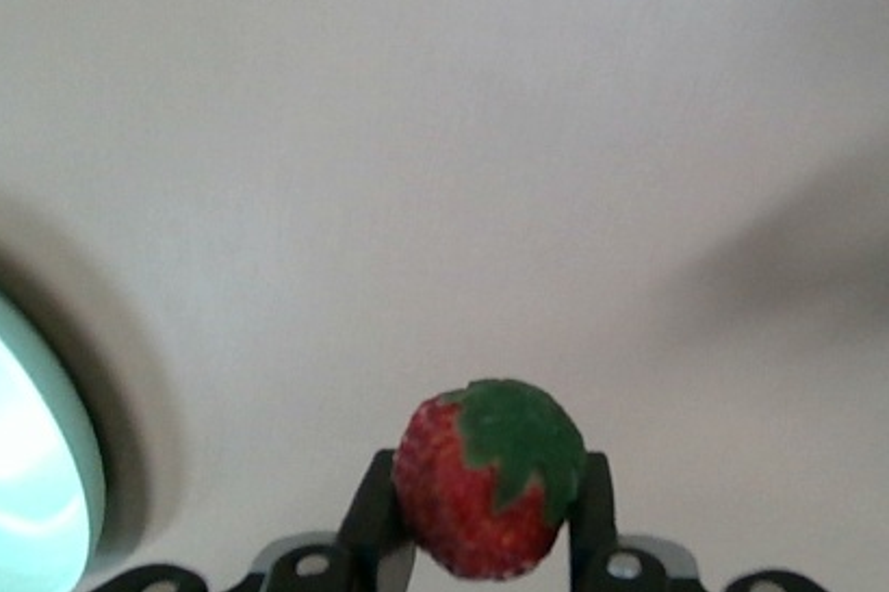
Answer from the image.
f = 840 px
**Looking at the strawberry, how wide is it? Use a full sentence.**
The real width of the strawberry is roughly 1.2 inches.

